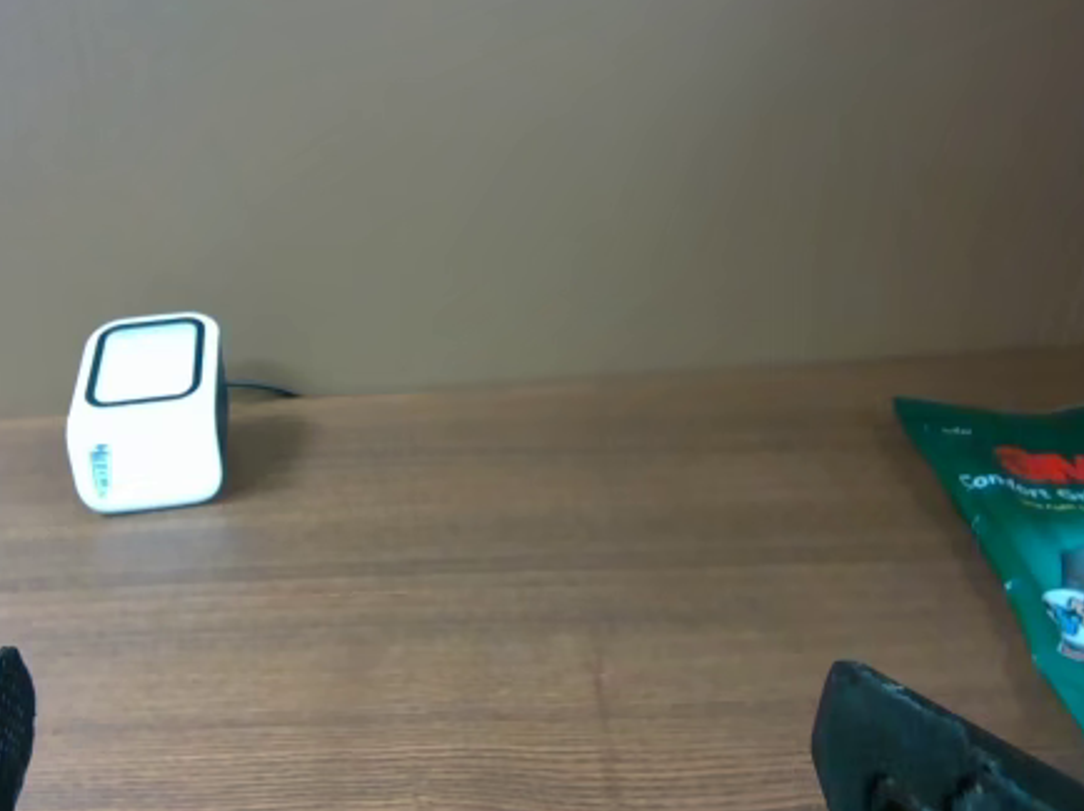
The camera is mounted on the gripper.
Any idea how wide the white rounded scanner box is? Tell me briefly. Approximately 3.7 in.
How far off is the green printed packet from whoever took this picture? Tell me briefly. About 17.4 in.
How far from the camera would you say the white rounded scanner box is? Tell me briefly. It's about 19.2 in away.
